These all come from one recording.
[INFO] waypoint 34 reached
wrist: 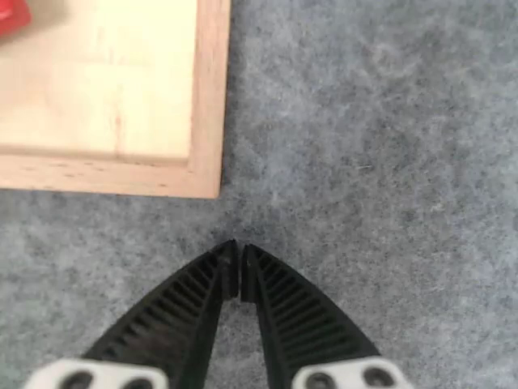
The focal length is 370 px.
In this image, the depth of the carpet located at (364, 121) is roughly one hundred twenty-three millimetres.
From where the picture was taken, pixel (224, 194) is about one hundred eighteen millimetres away.
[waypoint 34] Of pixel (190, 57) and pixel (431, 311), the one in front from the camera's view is pixel (190, 57).
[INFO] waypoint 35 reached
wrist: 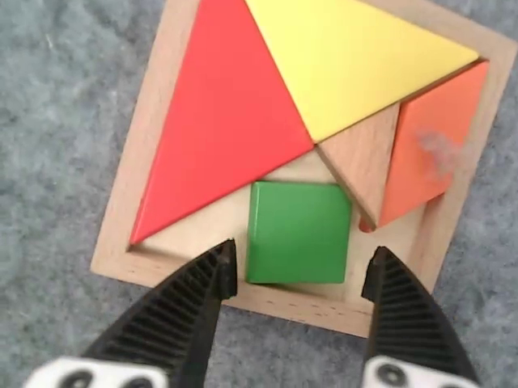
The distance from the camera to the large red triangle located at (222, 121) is one hundred twenty-five millimetres.
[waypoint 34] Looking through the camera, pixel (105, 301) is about one hundred seventeen millimetres away.
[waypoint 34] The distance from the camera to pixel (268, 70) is one hundred sixteen millimetres.
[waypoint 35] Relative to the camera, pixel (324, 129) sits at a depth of one hundred twenty-nine millimetres.
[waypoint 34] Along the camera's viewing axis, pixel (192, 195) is one hundred ten millimetres out.
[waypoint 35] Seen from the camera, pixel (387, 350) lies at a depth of eighty-one millimetres.
